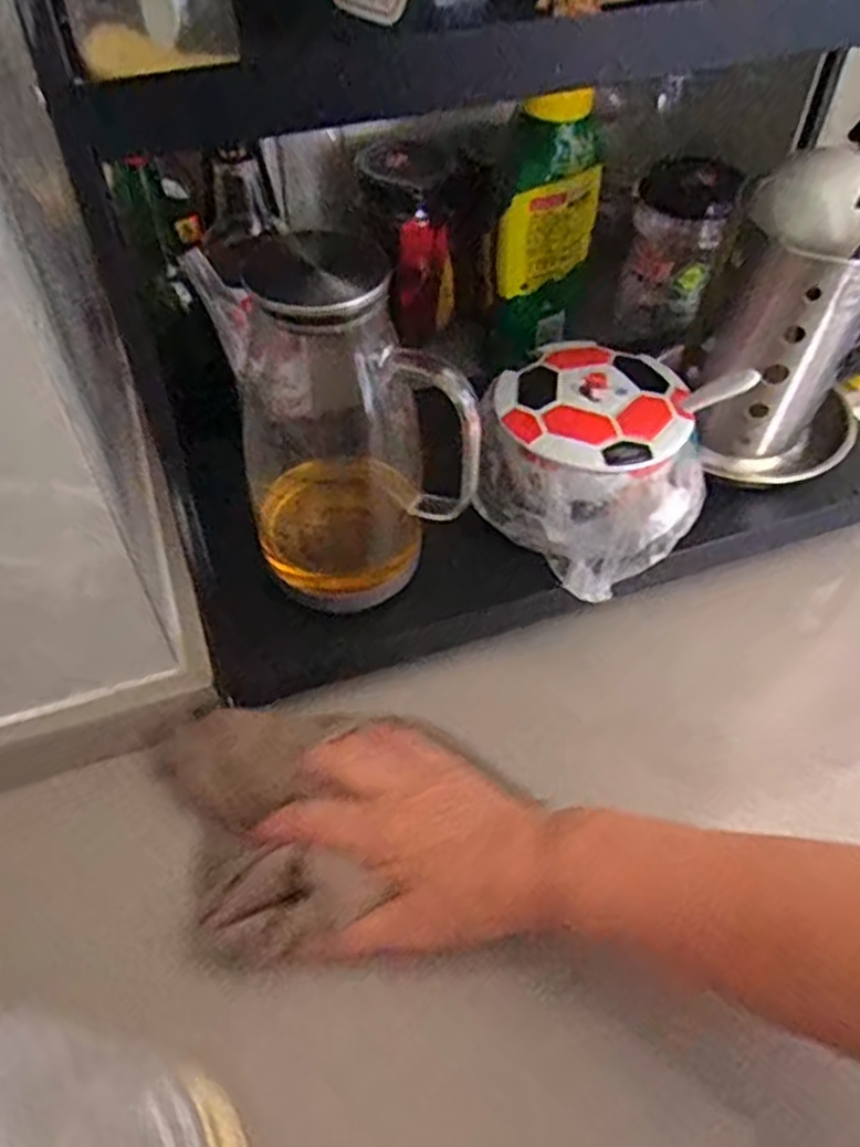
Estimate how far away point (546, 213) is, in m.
0.633
